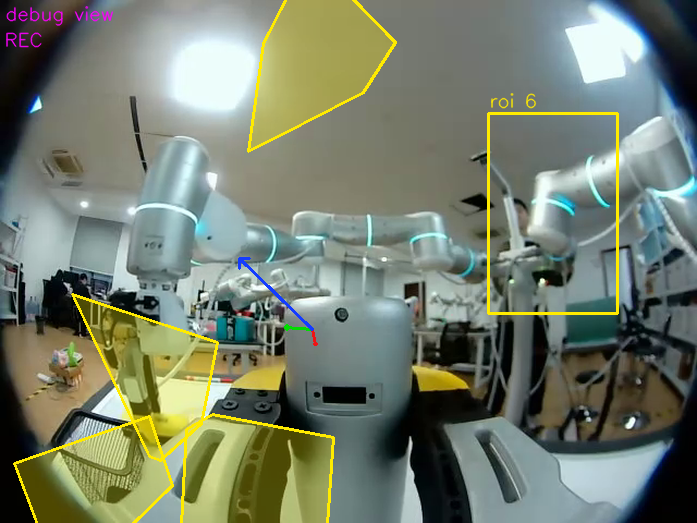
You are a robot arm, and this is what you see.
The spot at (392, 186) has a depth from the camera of 2.88 m.
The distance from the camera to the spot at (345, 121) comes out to 1.81 m.
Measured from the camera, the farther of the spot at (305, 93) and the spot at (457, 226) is the spot at (457, 226).
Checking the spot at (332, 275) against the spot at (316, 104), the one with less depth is the spot at (316, 104).
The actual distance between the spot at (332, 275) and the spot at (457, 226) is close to 2.76 m.
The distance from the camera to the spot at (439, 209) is 3.34 m.
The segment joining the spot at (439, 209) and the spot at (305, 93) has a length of 2.61 m.
